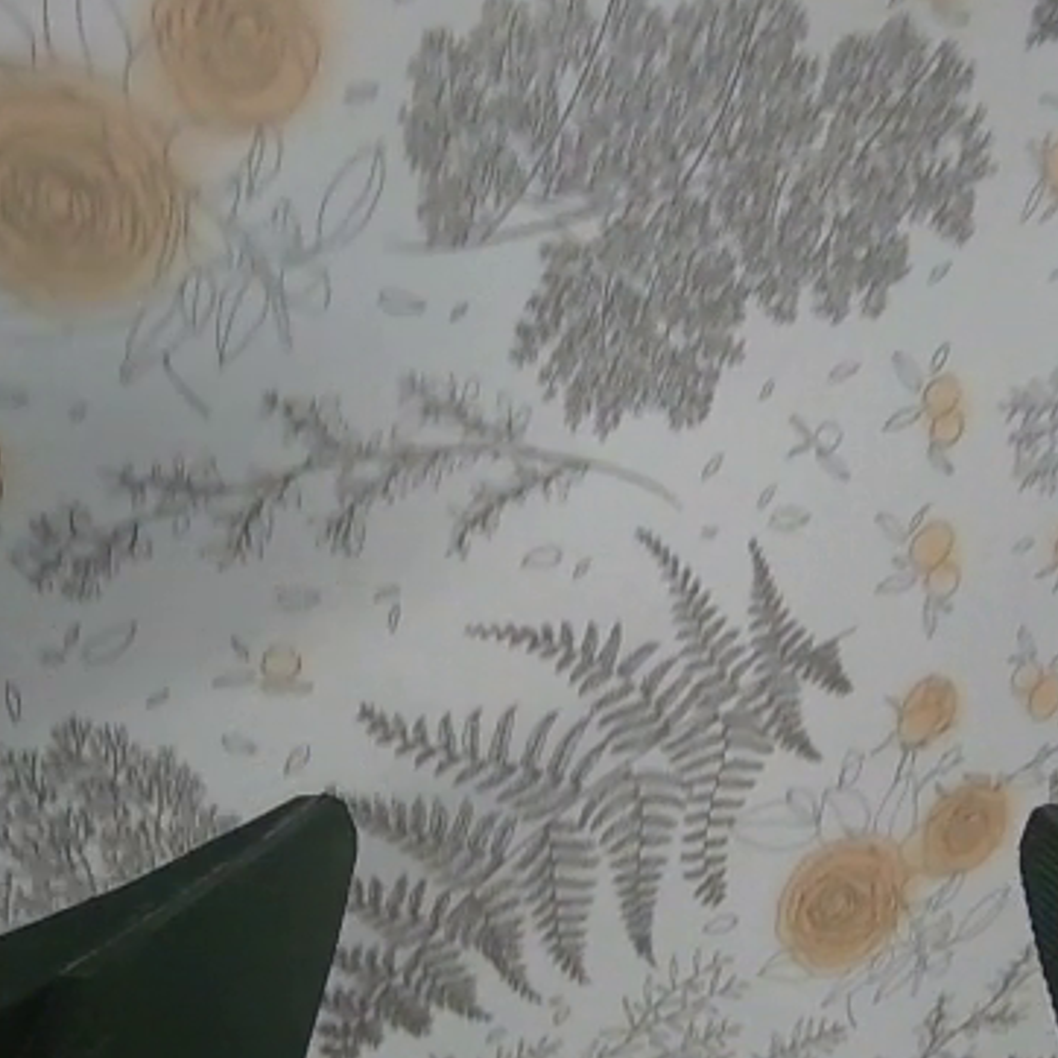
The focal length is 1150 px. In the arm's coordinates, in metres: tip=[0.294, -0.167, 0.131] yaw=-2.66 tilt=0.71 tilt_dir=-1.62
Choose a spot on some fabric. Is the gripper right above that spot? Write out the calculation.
Fabric: at (705, 442)
Where the gripper would land: (474, 632)
Offset right in the picture: about 0.053 m
Offset up in the picture: about 0.039 m
Picture right, in the arm's axes = (cos(yaw), sin(yaw)) = (cos(-2.66), sin(-2.66)) = (-0.886, -0.463)
Picture up, in the arm's axes = (-sin(yaw), cos(yaw)) = (0.463, -0.886)
Move = offset right * picture right + offset up * picture up = 0.053 * (-0.886, -0.463) + 0.039 * (0.463, -0.886) = (-0.029, -0.059) m
Target = tip + move = (0.294, -0.167) + (-0.029, -0.059) = (0.265, -0.226) m
Length of the move = sqrt((-0.029)^2 + (-0.059)^2) = 0.066 m
Lined up (within 0.02 m)? 0.066 >= 0.02, so no
